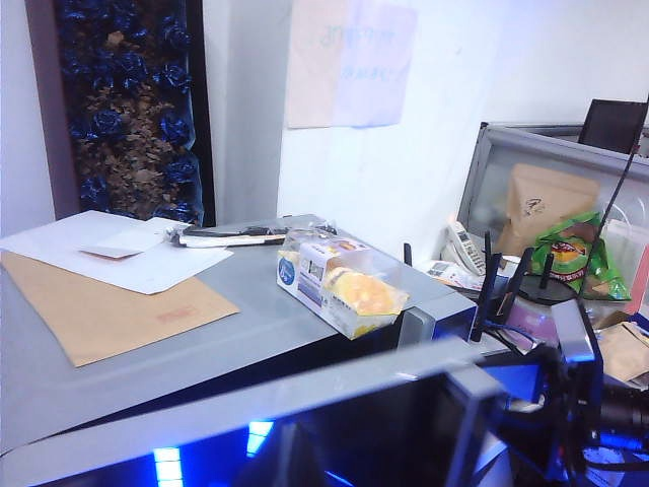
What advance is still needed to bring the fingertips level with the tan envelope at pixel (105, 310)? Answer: 26 cm
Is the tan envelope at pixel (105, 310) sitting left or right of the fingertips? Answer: left
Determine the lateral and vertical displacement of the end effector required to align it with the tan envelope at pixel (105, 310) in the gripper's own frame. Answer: left: 19 cm and down: 17 cm
